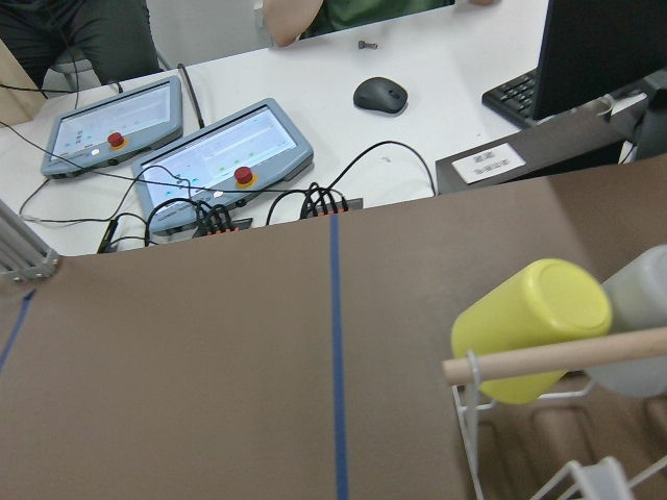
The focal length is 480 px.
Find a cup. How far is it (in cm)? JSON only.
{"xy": [552, 302], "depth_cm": 27.5}
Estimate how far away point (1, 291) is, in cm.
63.2
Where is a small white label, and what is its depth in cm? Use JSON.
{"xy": [496, 160], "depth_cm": 63.3}
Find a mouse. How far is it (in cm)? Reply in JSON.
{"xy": [378, 94], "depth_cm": 86.2}
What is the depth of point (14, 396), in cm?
52.0
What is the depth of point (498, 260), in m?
0.493
